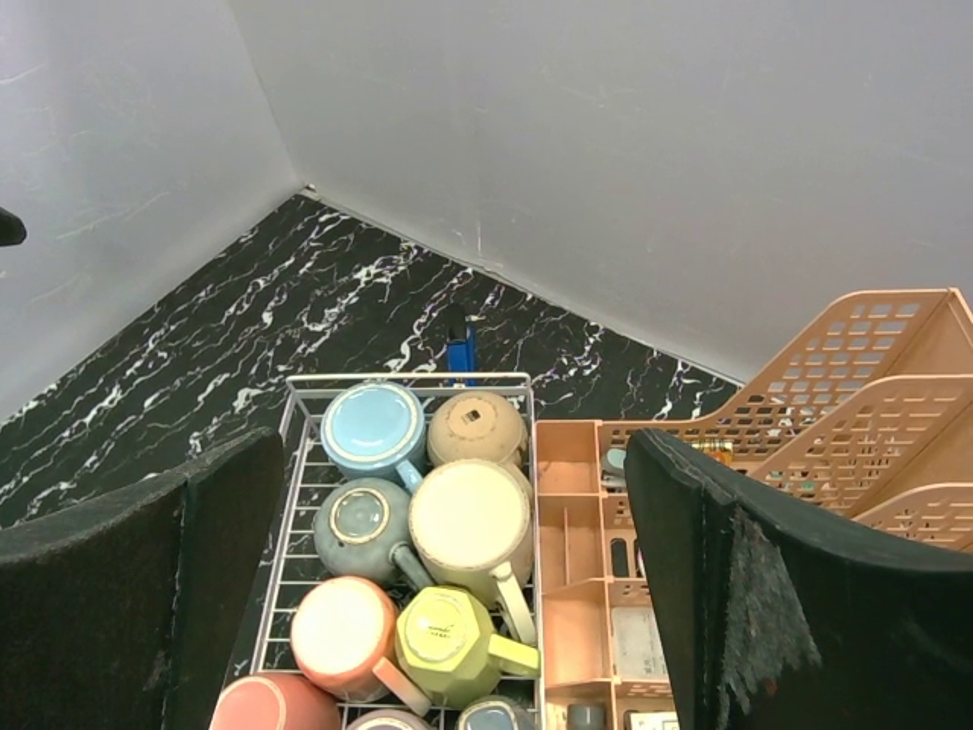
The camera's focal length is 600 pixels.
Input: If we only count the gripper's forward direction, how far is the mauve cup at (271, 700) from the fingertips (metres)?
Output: 0.009
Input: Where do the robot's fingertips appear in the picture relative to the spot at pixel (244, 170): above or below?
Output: below
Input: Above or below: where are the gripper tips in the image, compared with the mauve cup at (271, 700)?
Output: above
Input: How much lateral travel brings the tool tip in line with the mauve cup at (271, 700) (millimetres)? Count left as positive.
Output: 148
